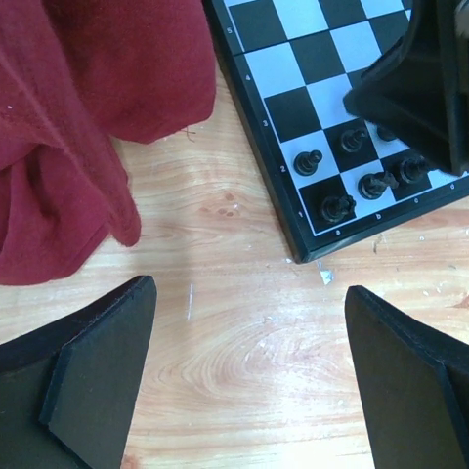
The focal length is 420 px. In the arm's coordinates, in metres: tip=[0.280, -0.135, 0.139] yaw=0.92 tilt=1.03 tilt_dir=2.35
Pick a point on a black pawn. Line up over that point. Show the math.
Black pawn: at (339, 205)
Going straight down, the gripper lands at: (207, 294)
Offset right in the picture ≈ 0.078 m
Offset up in the picture ≈ 0.057 m
Picture right, in the arm's axes = (cos(yaw), sin(yaw)) = (cos(0.92), sin(0.92)) = (0.606, 0.796)
Picture up, in the arm's axes = (-sin(yaw), cos(yaw)) = (-0.796, 0.606)
Move = offset right · picture right + offset up · picture up = 0.078 · (0.606, 0.796) + 0.057 · (-0.796, 0.606) = (0.002, 0.097) m
Target = tip + move = (0.280, -0.135) + (0.002, 0.097) = (0.282, -0.038) m
Length of the move = √(0.002² + 0.097²) = 0.097 m
Lined up before moving (within 0.02 m)? 0.097 ≥ 0.02, so no
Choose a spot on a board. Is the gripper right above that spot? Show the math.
Board: at (299, 46)
Going straight down, the gripper lands at: (207, 294)
Offset right in the picture ≈ 0.054 m
Offset up in the picture ≈ 0.167 m
Picture right, in the arm's axes = (cos(yaw), sin(yaw)) = (cos(0.92), sin(0.92)) = (0.606, 0.796)
Picture up, in the arm's axes = (-sin(yaw), cos(yaw)) = (-0.796, 0.606)
Move = offset right · picture right + offset up · picture up = 0.054 · (0.606, 0.796) + 0.167 · (-0.796, 0.606) = (-0.100, 0.144) m
Target = tip + move = (0.280, -0.135) + (-0.100, 0.144) = (0.180, 0.009) m
Length of the move = √((-0.100)² + 0.144²) = 0.175 m
Lined up (within 0.02 m)? 0.175 ≥ 0.02, so no
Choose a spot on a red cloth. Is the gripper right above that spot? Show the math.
Red cloth: at (40, 199)
Going straight down, the gripper lands at: (207, 294)
Offset right in the picture ≈ -0.096 m
Offset up in the picture ≈ 0.048 m
Picture right, in the arm's axes = (cos(yaw), sin(yaw)) = (cos(0.92), sin(0.92)) = (0.606, 0.796)
Picture up, in the arm's axes = (-sin(yaw), cos(yaw)) = (-0.796, 0.606)
Move = offset right · picture right + offset up · picture up = -0.096 · (0.606, 0.796) + 0.048 · (-0.796, 0.606) = (-0.096, -0.047) m
Target = tip + move = (0.280, -0.135) + (-0.096, -0.047) = (0.184, -0.182) m
Length of the move = √((-0.096)² + (-0.047)²) = 0.107 m
Lined up (within 0.02 m)? 0.107 ≥ 0.02, so no
